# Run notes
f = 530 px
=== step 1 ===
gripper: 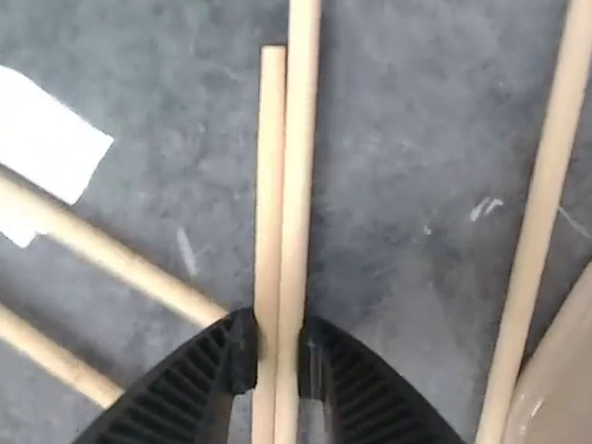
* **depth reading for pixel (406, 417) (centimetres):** 9.3
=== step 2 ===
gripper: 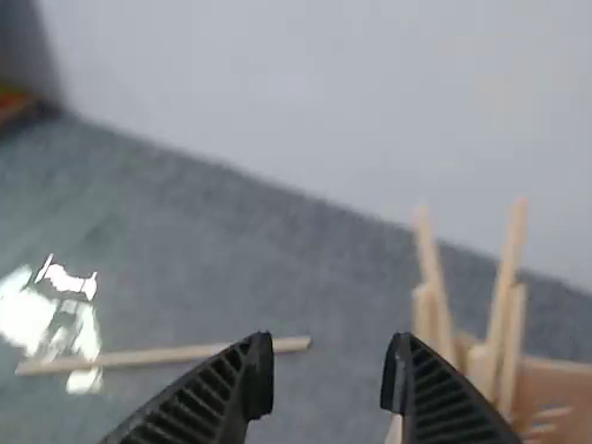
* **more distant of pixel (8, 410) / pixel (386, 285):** pixel (386, 285)
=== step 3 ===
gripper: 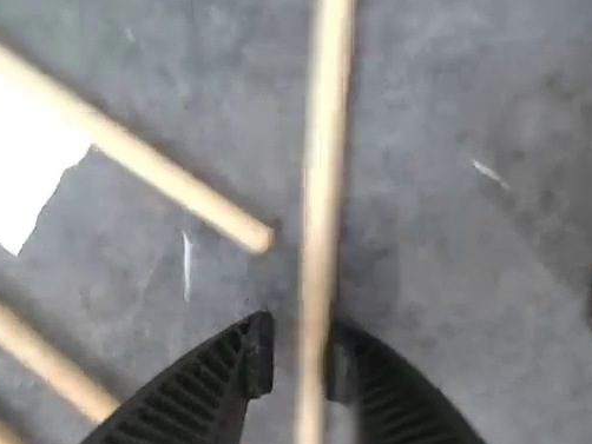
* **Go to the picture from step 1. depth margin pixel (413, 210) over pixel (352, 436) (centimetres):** 3.0
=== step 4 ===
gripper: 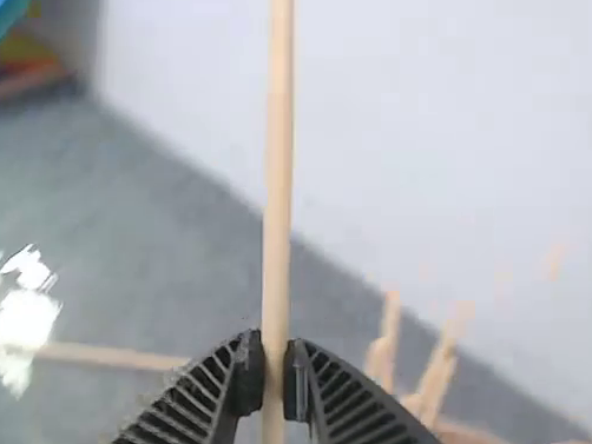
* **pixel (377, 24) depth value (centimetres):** 40.7
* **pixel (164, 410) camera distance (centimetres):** 9.7
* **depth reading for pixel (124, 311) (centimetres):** 40.9
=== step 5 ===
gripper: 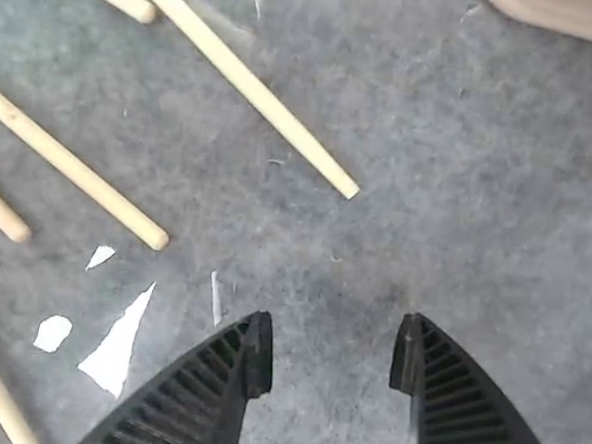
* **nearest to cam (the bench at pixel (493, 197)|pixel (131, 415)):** pixel (131, 415)
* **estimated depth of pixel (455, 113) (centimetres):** 14.5
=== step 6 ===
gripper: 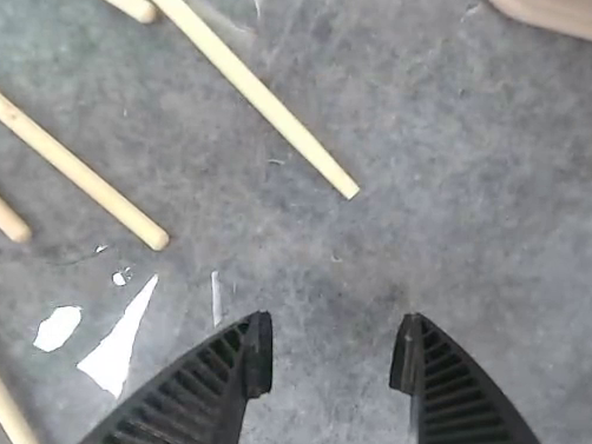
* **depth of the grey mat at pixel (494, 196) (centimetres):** 14.6
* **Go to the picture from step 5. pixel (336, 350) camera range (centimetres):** 15.3
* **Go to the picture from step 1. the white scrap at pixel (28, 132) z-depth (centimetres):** 11.5
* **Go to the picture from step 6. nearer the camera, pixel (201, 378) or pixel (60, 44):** pixel (201, 378)
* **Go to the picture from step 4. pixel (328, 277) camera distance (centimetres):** 49.0
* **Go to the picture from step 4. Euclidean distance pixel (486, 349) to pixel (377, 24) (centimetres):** 29.5
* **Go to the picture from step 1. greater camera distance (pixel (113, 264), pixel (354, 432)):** pixel (113, 264)
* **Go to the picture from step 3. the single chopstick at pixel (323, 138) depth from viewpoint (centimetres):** 11.1
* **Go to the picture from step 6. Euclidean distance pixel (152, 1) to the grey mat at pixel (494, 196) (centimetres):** 10.6
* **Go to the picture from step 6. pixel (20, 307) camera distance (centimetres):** 15.7
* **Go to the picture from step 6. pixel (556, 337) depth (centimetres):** 14.8
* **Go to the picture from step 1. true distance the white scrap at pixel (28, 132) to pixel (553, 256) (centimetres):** 11.9
